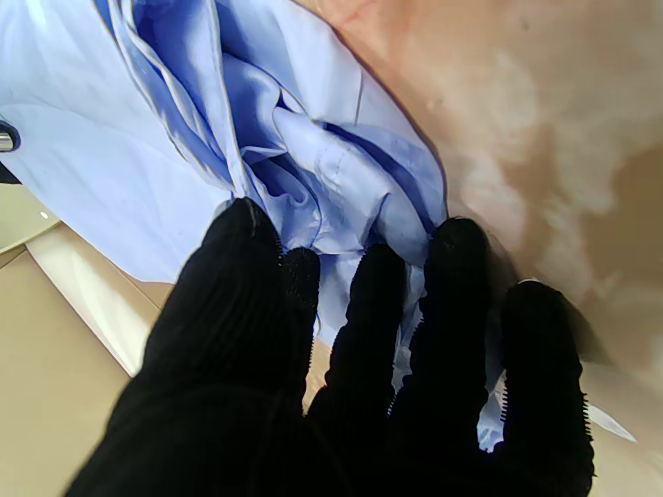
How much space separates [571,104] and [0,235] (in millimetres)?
714

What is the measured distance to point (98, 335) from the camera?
0.49 meters

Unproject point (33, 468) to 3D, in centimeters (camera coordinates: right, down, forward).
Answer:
(-32.7, 24.1, 38.7)

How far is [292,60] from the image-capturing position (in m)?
0.13

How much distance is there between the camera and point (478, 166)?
0.11 meters

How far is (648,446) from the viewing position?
0.12 meters

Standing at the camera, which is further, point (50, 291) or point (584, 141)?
point (50, 291)

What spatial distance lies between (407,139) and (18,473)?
1.724 feet

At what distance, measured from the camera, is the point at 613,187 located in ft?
0.29

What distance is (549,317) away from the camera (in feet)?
0.36

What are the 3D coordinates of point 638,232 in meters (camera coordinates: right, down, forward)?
(0.070, -0.003, 0.090)

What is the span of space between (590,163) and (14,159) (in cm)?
33.1

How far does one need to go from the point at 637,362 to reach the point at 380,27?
0.12m

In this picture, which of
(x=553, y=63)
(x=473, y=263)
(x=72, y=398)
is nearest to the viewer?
(x=553, y=63)

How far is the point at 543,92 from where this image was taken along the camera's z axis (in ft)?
0.29

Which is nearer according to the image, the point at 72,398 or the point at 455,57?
the point at 455,57

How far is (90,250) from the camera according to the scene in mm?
551

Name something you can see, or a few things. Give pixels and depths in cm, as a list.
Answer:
- shirt [306,159]: 13.5 cm
